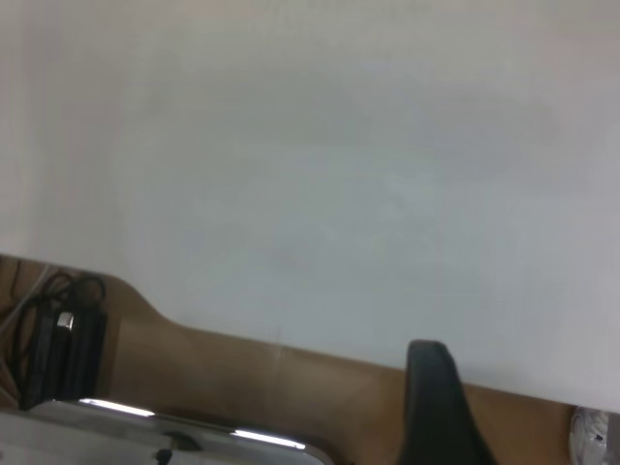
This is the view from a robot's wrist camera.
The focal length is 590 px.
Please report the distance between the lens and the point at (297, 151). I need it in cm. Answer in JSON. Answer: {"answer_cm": 42.1}
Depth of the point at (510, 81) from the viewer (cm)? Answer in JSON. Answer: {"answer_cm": 41.7}
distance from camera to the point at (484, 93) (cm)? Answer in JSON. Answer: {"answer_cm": 41.7}
